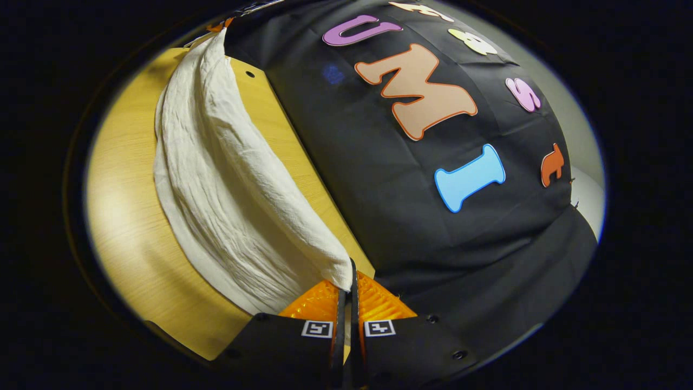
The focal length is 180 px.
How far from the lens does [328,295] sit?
0.093m

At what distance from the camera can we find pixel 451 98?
39.7cm

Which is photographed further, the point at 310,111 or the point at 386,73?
the point at 310,111

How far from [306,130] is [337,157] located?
0.598 feet

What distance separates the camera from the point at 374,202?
0.589 metres

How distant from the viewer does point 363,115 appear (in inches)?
20.62

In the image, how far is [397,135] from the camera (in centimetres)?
51.2

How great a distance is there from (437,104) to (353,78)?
0.303 metres

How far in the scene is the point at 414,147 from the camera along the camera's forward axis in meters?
0.506

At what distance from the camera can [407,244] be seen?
597mm

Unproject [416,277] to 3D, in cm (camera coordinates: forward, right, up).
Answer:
(65.5, 30.6, -39.1)

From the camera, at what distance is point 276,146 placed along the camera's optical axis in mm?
481

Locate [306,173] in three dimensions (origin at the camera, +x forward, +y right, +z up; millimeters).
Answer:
(574, -142, 102)

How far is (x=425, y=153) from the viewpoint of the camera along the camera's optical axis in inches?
19.67

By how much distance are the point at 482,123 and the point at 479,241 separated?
1.688ft

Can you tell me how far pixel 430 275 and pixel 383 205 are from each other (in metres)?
0.444

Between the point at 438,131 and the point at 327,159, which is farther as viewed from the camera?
the point at 327,159

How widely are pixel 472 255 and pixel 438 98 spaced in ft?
2.326

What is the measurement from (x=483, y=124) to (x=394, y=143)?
0.339 meters

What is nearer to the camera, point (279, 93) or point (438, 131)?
point (438, 131)

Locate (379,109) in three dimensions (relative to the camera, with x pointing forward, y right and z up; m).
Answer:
(0.498, 0.105, 0.340)
